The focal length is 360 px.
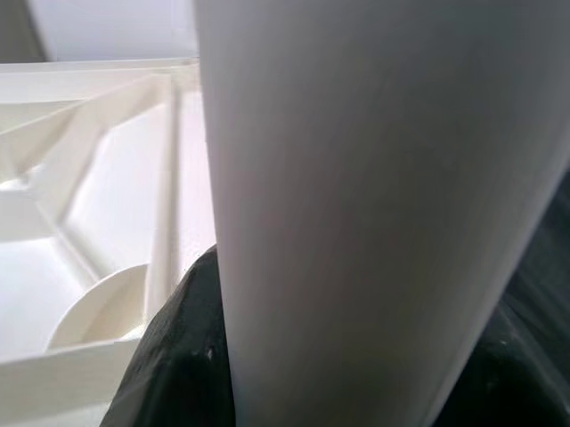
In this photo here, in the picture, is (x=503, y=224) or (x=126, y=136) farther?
(x=126, y=136)

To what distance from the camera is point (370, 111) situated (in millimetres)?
47

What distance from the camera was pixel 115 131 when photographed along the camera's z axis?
0.371 meters

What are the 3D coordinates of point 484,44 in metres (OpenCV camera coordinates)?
(0.024, -0.020, 0.043)

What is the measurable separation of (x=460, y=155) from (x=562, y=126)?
1.8cm

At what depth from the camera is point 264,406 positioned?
6.1 centimetres

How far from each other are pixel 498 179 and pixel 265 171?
34 mm

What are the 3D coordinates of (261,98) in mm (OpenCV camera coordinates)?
(-3, -15, 50)

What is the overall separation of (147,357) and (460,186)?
2.15 inches

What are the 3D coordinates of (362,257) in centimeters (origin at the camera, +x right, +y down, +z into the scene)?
(1.2, 0.7, 5.5)

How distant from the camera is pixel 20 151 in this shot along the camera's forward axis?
0.304 m

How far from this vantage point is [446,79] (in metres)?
0.044

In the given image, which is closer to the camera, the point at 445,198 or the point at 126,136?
the point at 445,198

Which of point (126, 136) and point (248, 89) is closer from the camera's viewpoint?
point (248, 89)

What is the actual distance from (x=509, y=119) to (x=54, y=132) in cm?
38.1

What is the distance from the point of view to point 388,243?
0.176 feet

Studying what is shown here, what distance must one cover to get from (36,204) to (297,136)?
24.8cm

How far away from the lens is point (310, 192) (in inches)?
2.06

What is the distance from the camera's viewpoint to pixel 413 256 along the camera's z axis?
5.4cm

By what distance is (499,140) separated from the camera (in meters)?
0.049
